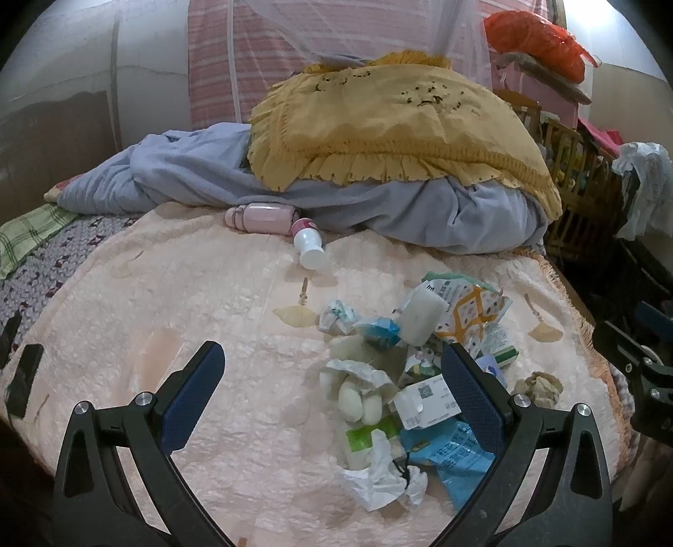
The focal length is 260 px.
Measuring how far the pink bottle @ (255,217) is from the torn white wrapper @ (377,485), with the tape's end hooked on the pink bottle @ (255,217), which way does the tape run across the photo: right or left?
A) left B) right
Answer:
B)
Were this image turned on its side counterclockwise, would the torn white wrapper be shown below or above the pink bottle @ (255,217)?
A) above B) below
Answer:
A)
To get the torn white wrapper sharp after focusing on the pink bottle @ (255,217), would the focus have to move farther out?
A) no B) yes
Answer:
A)
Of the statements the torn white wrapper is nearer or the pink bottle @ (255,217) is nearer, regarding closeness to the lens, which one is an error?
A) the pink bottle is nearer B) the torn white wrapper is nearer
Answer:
A)
